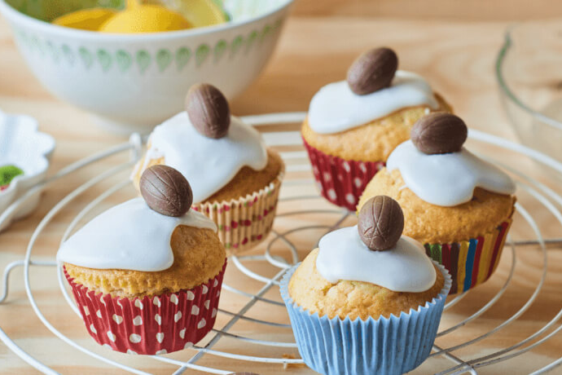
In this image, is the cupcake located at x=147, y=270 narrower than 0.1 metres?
Yes

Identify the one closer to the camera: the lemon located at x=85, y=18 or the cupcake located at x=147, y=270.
The cupcake

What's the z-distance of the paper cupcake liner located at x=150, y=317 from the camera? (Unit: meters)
~0.59 metres

